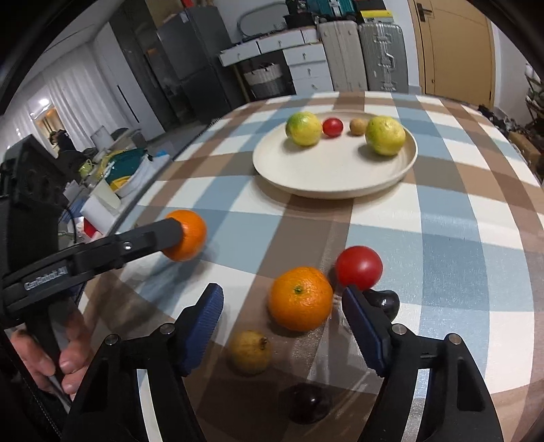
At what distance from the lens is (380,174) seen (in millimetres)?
199

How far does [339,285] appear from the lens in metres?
0.14

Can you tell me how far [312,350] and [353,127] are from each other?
271 mm

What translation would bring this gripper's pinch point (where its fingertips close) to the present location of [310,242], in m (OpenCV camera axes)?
(0.023, -0.030, 0.046)

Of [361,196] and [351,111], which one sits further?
[351,111]

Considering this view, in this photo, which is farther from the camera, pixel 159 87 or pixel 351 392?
pixel 159 87

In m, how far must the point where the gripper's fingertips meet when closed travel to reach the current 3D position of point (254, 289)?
0.04

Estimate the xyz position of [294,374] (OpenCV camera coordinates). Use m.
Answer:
(0.008, 0.090, 0.114)

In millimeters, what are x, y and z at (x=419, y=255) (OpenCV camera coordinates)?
(109, 16, 139)

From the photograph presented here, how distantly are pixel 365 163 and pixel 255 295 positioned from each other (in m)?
0.18

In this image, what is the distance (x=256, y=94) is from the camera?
1.79m

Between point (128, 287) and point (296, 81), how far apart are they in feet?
6.67

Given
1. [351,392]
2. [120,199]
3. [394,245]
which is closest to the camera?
[351,392]

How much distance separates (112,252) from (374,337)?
0.14m

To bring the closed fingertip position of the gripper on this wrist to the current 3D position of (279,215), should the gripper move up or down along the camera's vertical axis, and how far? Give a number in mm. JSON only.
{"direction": "up", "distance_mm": 56}

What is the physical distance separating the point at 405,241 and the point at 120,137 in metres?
1.76

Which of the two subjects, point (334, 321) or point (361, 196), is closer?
point (334, 321)

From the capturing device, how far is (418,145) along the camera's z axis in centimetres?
22.3

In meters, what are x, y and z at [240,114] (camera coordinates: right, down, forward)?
(-0.112, -0.326, 0.484)

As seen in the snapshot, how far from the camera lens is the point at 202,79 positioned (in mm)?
1703

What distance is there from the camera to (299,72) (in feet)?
4.79

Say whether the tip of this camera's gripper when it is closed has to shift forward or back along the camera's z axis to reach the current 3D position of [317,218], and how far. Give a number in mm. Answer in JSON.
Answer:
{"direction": "forward", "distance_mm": 61}

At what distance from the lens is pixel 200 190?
0.914 ft

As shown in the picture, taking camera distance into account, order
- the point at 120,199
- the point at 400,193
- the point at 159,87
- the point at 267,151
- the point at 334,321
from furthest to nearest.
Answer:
the point at 159,87 → the point at 120,199 → the point at 267,151 → the point at 400,193 → the point at 334,321

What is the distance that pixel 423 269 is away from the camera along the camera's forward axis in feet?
0.43

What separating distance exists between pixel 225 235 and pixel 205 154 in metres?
0.24

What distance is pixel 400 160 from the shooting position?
20.2 cm
